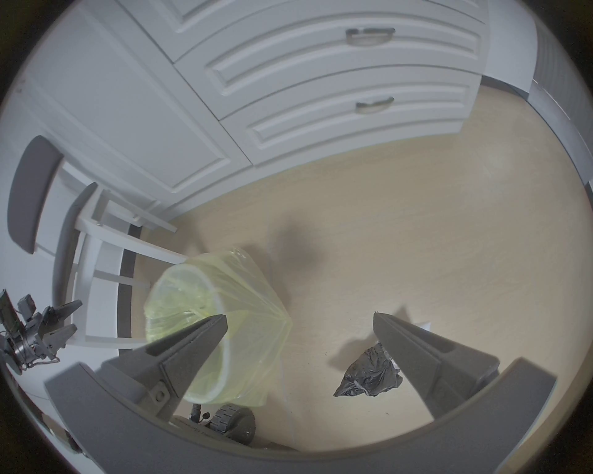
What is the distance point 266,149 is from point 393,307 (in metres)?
0.544

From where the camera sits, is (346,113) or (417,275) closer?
(417,275)

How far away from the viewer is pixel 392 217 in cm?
38.2

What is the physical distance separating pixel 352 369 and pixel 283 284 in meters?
0.261

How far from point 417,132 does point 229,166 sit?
0.658 m

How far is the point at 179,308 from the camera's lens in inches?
10.29

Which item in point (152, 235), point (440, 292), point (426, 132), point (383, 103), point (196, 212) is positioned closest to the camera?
point (440, 292)

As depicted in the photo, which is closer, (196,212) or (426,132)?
(426,132)

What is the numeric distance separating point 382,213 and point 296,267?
0.898 feet

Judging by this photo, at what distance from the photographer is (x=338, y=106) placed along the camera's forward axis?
33.7 cm

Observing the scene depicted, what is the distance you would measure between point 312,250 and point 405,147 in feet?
1.531

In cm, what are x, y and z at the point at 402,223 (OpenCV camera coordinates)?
(27.5, -3.7, 36.8)

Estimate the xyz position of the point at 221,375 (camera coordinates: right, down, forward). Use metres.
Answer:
(-0.093, 0.171, 0.149)

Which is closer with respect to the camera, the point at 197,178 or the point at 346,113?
the point at 346,113

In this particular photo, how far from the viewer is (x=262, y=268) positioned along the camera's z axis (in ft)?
1.501

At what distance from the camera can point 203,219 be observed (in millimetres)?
617

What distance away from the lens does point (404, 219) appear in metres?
0.369

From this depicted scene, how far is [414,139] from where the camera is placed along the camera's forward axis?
43.0 centimetres

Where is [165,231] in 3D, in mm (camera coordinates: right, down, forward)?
(-690, -32, 700)

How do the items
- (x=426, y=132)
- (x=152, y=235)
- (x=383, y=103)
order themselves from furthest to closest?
(x=152, y=235), (x=426, y=132), (x=383, y=103)

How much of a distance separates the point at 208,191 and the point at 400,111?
28.50 inches

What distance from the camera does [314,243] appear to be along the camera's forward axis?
42.8 cm

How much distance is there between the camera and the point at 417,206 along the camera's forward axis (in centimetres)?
36.7
